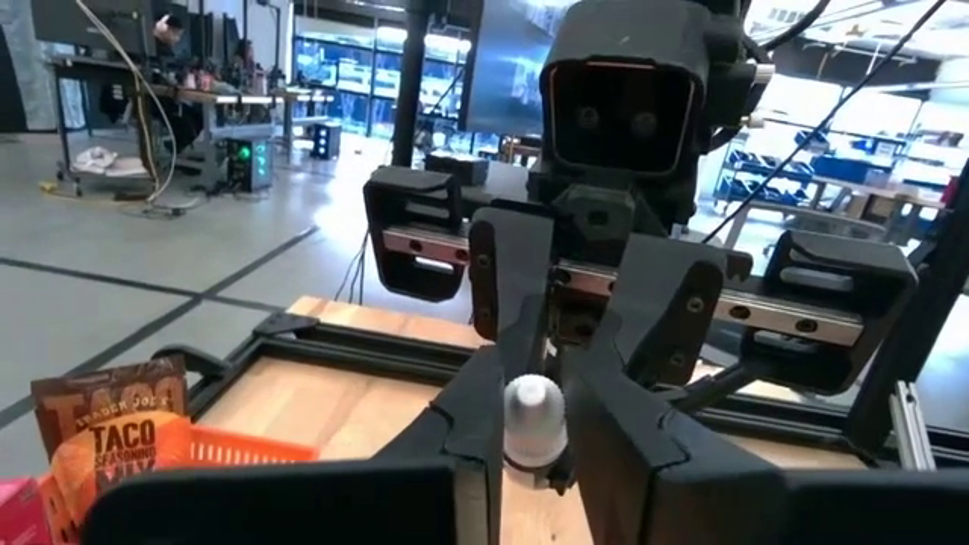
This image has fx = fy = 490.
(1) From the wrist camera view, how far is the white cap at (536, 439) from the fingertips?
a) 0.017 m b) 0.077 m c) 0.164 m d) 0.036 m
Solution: a
